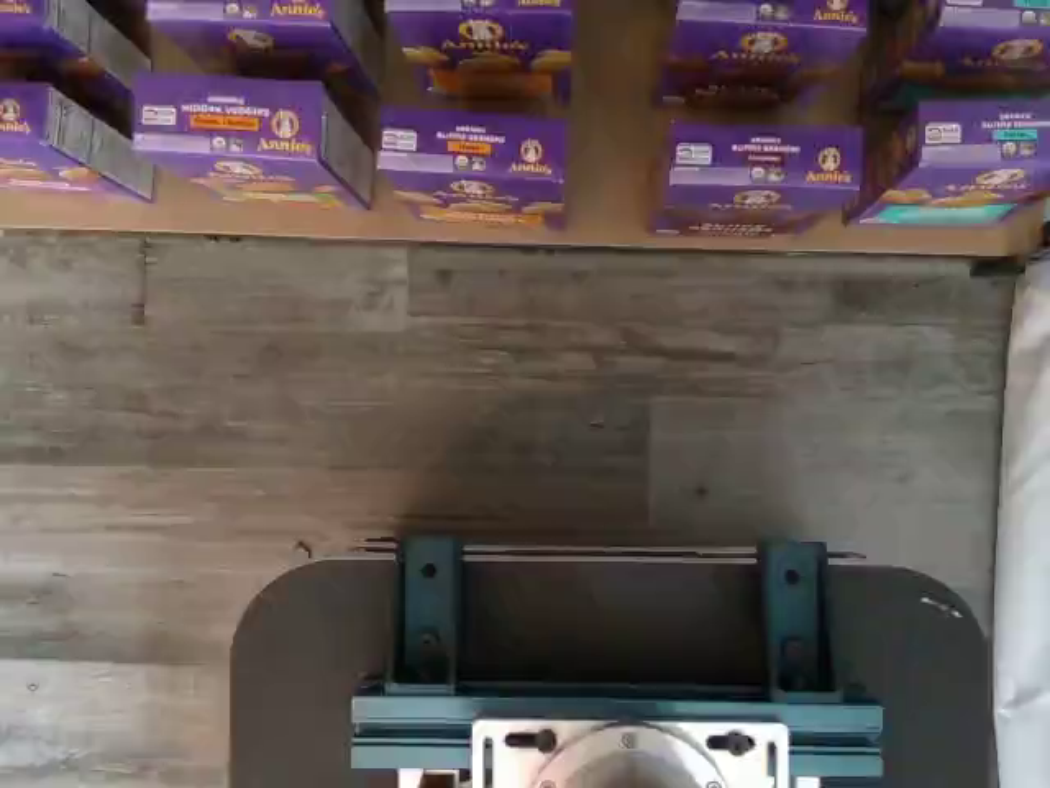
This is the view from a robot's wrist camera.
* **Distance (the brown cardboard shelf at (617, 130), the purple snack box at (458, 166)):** 24.8 cm.
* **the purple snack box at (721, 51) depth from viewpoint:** 78.0 cm.
